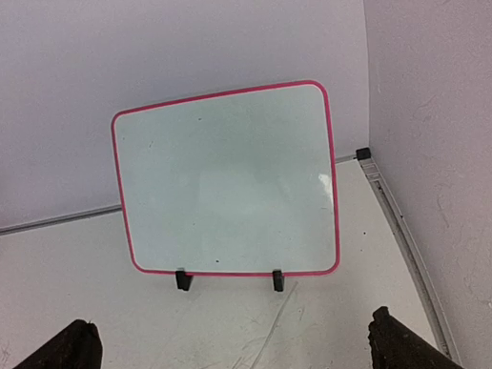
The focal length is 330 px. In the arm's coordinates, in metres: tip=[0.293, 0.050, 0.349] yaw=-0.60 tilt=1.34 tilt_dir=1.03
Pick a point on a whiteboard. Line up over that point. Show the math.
Whiteboard: at (226, 174)
Spot straight below the gripper: below the picture
Gap right in the picture ≈ -0.059 m
Gap up in the picture ≈ 0.327 m
Picture right, in the arm's axes = (cos(yaw), sin(yaw)) = (cos(-0.60), sin(-0.60)) = (0.825, -0.565)
Picture up, in the arm's axes = (-sin(yaw), cos(yaw)) = (0.565, 0.825)
Move = gap right × picture right + gap up × picture up = -0.059 × (0.825, -0.565) + 0.327 × (0.565, 0.825) = (0.136, 0.303) m
Goal = tip + move = (0.293, 0.050) + (0.136, 0.303) = (0.429, 0.353) m
Length of the move = √(0.136² + 0.303²) = 0.332 m
Lined up before moving (within 0.02 m)? 0.332 ≥ 0.02, so no
